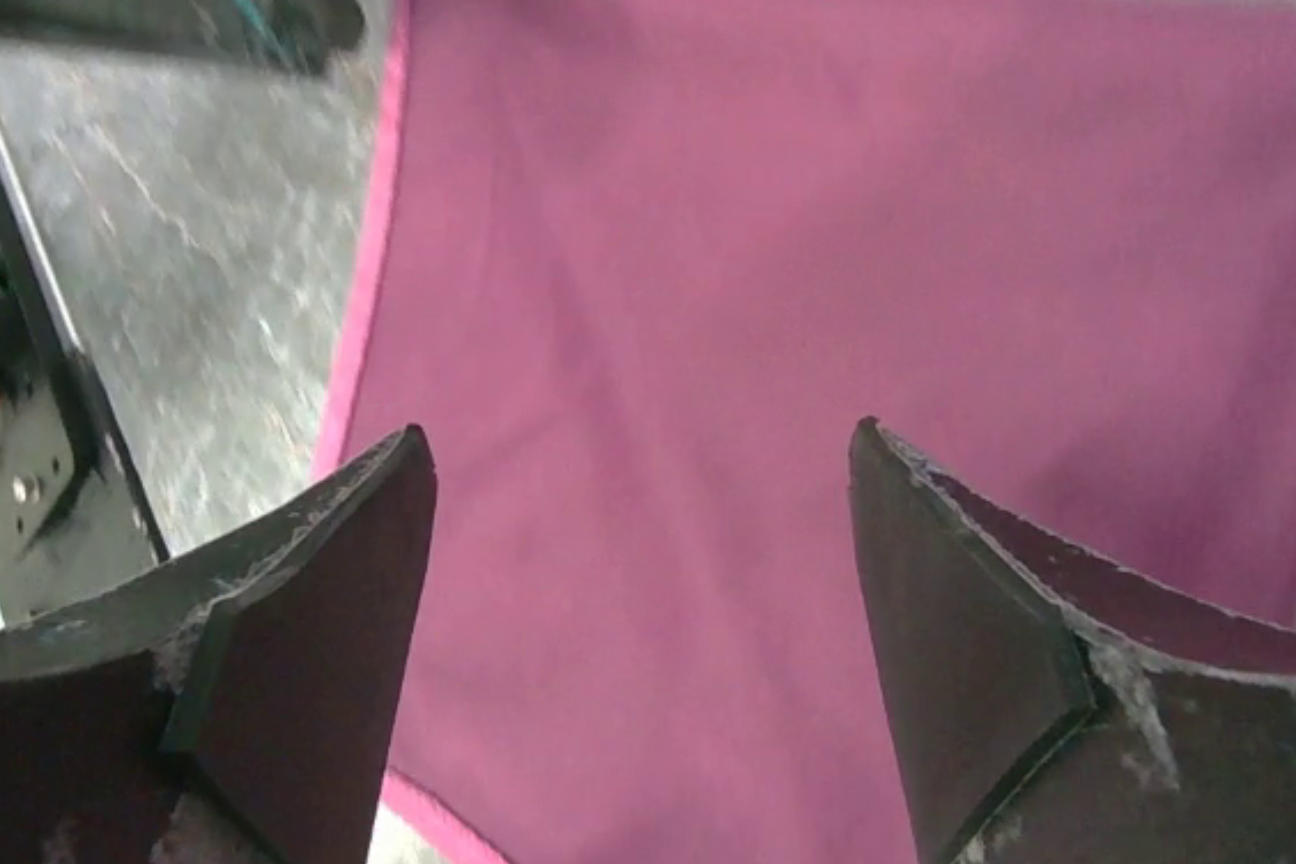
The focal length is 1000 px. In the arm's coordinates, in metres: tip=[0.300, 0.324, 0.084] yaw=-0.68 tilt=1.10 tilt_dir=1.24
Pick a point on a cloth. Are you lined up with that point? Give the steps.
Cloth: pixel (787, 201)
Going straight down, the gripper lands at: (834, 445)
Error right in the image ≈ -0.009 m
Error up in the image ≈ 0.053 m
Image right, in the arm's axes = (cos(yaw), sin(yaw)) = (cos(-0.68), sin(-0.68)) = (0.778, -0.629)
Image up, in the arm's axes = (-sin(yaw), cos(yaw)) = (0.629, 0.778)
Move = error right × image right + error up × image up = -0.009 × (0.778, -0.629) + 0.053 × (0.629, 0.778) = (0.026, 0.047) m
Target = tip + move = (0.300, 0.324) + (0.026, 0.047) = (0.326, 0.371) m
Length of the move = √(0.026² + 0.047²) = 0.054 m
Lined up (within 0.02 m)? 0.054 ≥ 0.02, so no
